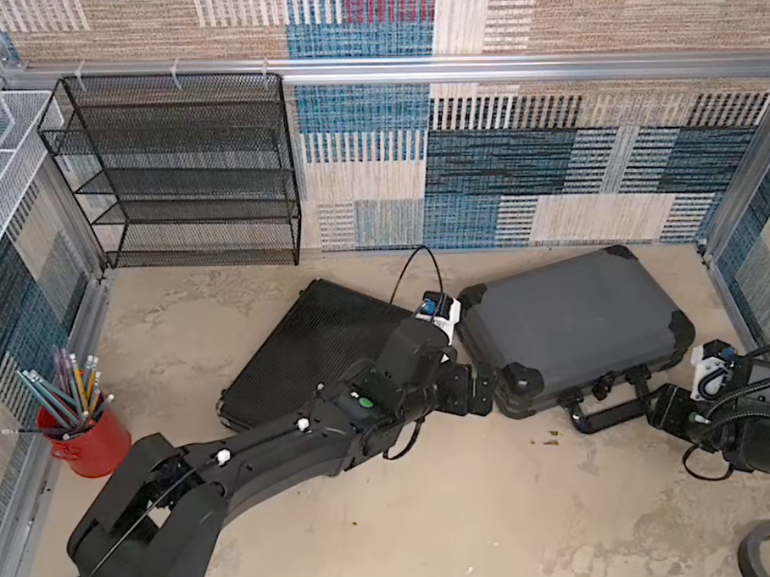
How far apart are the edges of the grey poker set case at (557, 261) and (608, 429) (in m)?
0.284
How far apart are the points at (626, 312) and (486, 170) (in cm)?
34.3
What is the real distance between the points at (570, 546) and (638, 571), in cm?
9.0
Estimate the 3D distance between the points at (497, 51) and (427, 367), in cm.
54.2
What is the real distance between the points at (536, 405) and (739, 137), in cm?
58.6
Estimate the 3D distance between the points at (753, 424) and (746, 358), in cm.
12.4
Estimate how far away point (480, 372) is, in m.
0.785
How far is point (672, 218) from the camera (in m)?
1.230
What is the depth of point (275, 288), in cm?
118.2
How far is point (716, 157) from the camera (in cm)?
111.5
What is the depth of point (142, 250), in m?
1.239
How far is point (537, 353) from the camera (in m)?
0.953
